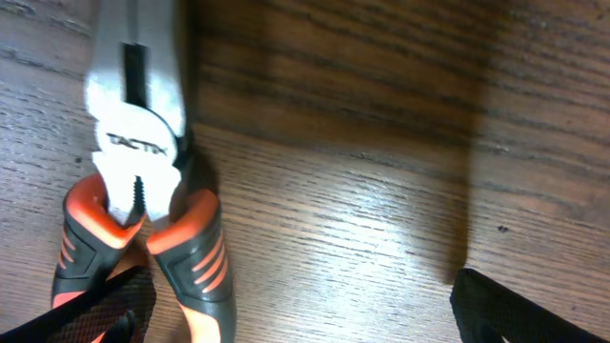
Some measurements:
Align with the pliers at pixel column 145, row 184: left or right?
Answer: Left.
